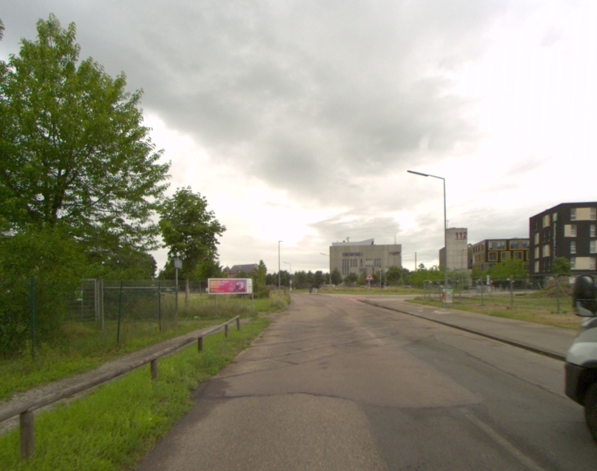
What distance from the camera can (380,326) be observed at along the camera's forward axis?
1510cm

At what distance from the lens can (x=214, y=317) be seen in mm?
19766

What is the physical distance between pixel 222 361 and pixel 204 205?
14.0 m

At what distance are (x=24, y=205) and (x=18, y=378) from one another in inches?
231

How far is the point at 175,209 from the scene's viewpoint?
2156 centimetres

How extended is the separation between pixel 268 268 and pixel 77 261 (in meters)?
46.1

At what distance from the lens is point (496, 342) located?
10.5 m

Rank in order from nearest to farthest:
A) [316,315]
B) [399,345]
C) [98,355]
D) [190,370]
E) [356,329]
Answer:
[190,370]
[98,355]
[399,345]
[356,329]
[316,315]

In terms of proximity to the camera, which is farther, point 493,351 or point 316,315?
point 316,315

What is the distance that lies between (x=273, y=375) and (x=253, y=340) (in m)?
4.35

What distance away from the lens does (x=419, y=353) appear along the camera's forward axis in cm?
899

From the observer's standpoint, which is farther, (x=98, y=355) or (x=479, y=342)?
(x=479, y=342)

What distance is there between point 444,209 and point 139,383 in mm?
22389

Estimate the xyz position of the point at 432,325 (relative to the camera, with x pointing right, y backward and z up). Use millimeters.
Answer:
(5508, -14929, -3641)

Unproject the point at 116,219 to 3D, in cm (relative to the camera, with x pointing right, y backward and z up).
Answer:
(-612, -1351, 49)

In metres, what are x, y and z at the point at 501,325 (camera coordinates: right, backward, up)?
(7.67, -13.70, -3.37)

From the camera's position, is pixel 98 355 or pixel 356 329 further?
pixel 356 329

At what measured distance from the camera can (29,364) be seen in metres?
8.28

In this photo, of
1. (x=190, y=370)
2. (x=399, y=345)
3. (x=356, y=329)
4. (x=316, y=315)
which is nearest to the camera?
(x=190, y=370)

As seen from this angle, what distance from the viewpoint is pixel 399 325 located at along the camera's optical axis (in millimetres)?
15369

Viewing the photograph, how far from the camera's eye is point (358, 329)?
1428cm

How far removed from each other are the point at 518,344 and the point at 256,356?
22.9ft

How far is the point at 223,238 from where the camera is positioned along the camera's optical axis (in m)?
22.1
